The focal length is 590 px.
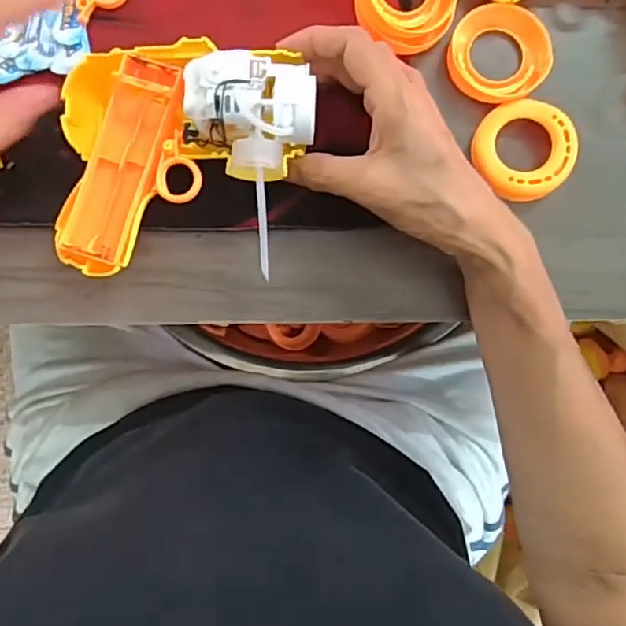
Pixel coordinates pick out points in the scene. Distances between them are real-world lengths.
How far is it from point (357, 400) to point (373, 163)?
0.231 metres

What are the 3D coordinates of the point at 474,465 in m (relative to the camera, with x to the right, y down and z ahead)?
(0.129, 0.121, 0.485)

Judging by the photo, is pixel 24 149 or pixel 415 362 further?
pixel 415 362

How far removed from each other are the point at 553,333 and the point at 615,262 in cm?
9.7

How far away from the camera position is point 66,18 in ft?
1.103

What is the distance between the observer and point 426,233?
295 millimetres

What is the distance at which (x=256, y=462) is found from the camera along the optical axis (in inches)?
12.24

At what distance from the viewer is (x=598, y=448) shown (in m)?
0.308

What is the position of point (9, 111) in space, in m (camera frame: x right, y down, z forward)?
(-0.134, -0.090, 0.252)

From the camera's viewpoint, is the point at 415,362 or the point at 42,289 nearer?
the point at 42,289

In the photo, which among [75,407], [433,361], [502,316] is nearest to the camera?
[502,316]

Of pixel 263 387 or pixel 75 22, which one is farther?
pixel 263 387

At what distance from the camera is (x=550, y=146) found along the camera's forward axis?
0.339 meters

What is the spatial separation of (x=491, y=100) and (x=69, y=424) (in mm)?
367

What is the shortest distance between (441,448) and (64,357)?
30.7 cm

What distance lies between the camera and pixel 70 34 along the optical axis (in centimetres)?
33.7

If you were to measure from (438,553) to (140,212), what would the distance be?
0.720 ft

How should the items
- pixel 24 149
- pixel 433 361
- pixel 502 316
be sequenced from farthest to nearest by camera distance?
pixel 433 361 > pixel 24 149 > pixel 502 316

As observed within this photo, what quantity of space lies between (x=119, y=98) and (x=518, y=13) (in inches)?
9.29

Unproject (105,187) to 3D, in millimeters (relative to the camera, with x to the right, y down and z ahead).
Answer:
(-114, -69, 317)

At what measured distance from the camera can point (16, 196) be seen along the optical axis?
337 mm

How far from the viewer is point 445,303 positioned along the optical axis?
13.74 inches

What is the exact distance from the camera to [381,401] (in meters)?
0.480
